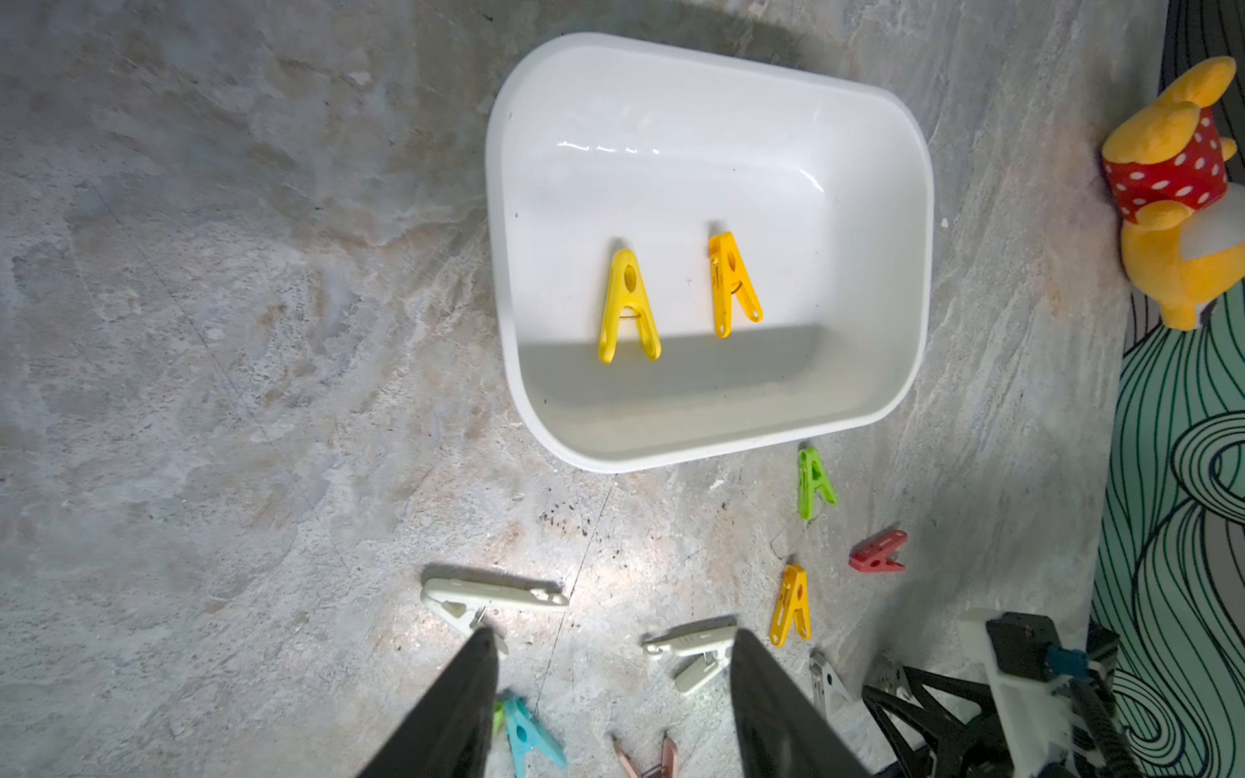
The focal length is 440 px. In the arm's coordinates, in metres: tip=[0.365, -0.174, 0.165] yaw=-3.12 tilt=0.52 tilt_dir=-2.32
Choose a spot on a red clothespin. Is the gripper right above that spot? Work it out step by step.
Red clothespin: pixel (877, 552)
Spot straight below the gripper: (508, 467)
Offset right in the picture: about 0.283 m
Offset up in the picture: about -0.091 m
Picture right, in the arm's axes = (cos(yaw), sin(yaw)) = (cos(-3.12), sin(-3.12)) = (-1.000, -0.022)
Picture up, in the arm's axes = (-sin(yaw), cos(yaw)) = (0.022, -1.000)
Move = offset right * picture right + offset up * picture up = 0.283 * (-1.000, -0.022) + (-0.091) * (0.022, -1.000) = (-0.285, 0.085) m
Target = tip + move = (0.365, -0.174) + (-0.285, 0.085) = (0.080, -0.089) m
Distance to move = sqrt((-0.285)^2 + 0.085^2) = 0.297 m
Lined up (within 0.02 m)? 0.297 >= 0.02, so no
